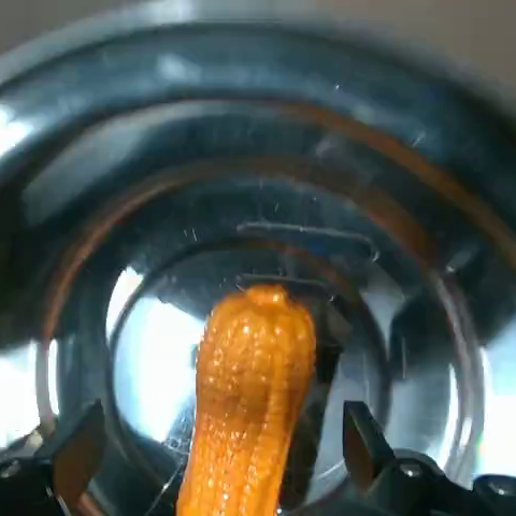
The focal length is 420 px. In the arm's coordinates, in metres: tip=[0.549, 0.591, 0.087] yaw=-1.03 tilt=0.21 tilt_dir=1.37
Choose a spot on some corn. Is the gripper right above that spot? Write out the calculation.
Corn: pixel (252, 364)
Where the gripper would land: (226, 405)
Error right in the image ≈ 0.010 m
Error up in the image ≈ 0.016 m
Image right, in the arm's axes = (cos(yaw), sin(yaw)) = (cos(-1.03), sin(-1.03)) = (0.515, -0.857)
Image up, in the arm's axes = (-sin(yaw), cos(yaw)) = (0.857, 0.515)
Move = error right × image right + error up × image up = 0.010 × (0.515, -0.857) + 0.016 × (0.857, 0.515) = (0.019, 0.000) m
Target = tip + move = (0.549, 0.591) + (0.019, 0.000) = (0.568, 0.591) m
Length of the move = √(0.019² + 0.000²) = 0.019 m
Lined up (within 0.02 m)? 0.019 < 0.02, so yes
